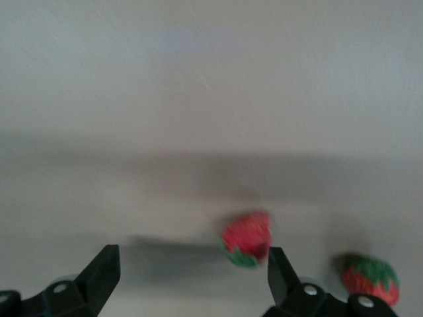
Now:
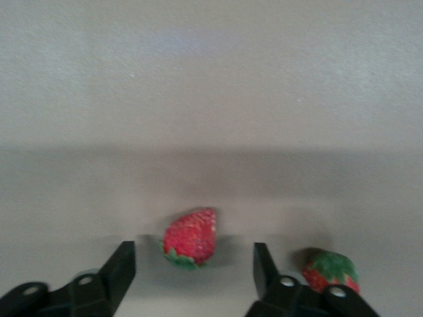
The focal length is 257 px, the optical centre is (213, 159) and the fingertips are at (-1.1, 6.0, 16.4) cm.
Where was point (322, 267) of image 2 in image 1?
[367, 270]
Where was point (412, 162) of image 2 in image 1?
out of view
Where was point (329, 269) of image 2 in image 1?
[373, 273]
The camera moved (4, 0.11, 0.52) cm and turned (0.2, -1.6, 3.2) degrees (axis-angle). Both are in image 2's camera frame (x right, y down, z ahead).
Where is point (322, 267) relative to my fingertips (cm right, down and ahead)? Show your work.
Same point in image 1: (367, 270)
Lens distortion: small
Without the rotation = (367, 270) rotated by (-0.2, 1.6, -3.2) degrees = (383, 264)
Disparity in x = 383 - 322 = 61 px
Pixels from centre = 383 - 213 = 170 px
Depth = (focal length * move right - pixels from centre * move ahead) / disparity = (257 * 4 - 170 * 0.52) / 61 = (1028 - 88.4) / 61 = 939.6 / 61 = 15.4 cm
Right of the camera ≈ 6.7 cm
Down from the camera ≈ 6.5 cm
Offset = (right, down, depth) - fingertips = (6.7, 6.5, 15.4) - (-1.1, 6.0, 16.4) = (7.8, 0.5, -1.0) cm
Between the fingers? no
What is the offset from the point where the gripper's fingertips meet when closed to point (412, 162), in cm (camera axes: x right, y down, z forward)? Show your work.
Same point in image 1: out of view, so can't triangulate
Depth by eye ≈ 16.3 cm
Right of the camera ≈ 12.8 cm
Down from the camera ≈ 0.2 cm
Offset = (right, down, depth) - fingertips = (12.8, 0.2, 16.3) - (-1.1, 6.0, 16.4) = (13.9, -5.8, -0.1) cm
Between the fingers? no
